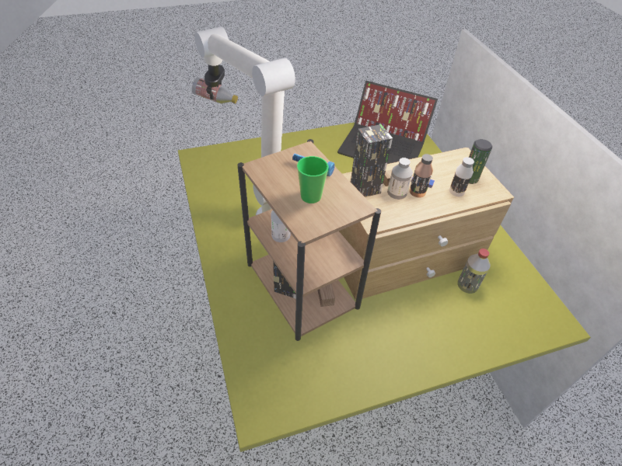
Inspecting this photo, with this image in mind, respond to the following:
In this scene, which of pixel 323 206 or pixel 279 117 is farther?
pixel 279 117

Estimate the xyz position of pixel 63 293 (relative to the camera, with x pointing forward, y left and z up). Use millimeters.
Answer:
(2520, 1363, -336)

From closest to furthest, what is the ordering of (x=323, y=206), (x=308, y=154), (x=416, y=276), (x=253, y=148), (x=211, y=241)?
(x=323, y=206)
(x=308, y=154)
(x=416, y=276)
(x=211, y=241)
(x=253, y=148)

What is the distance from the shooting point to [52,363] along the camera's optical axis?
2252 millimetres

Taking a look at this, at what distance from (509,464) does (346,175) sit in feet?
5.105

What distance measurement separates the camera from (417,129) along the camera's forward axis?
2.011 metres

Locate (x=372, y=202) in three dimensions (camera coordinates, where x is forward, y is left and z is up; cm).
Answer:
(132.5, -17.7, 8.9)

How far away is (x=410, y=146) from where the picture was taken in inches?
79.02

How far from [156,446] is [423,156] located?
66.68 inches

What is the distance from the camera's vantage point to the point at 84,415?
2.090m

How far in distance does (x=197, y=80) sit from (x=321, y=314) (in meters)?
0.958

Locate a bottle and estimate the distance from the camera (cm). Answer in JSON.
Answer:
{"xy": [421, 176], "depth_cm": 128.8}

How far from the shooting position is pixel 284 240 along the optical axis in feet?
4.350

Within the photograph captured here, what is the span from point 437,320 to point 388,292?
17.5 centimetres

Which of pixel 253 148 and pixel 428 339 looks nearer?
pixel 428 339

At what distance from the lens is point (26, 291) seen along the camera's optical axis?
8.270ft

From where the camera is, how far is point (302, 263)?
43.00 inches

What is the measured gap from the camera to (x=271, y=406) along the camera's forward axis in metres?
1.235
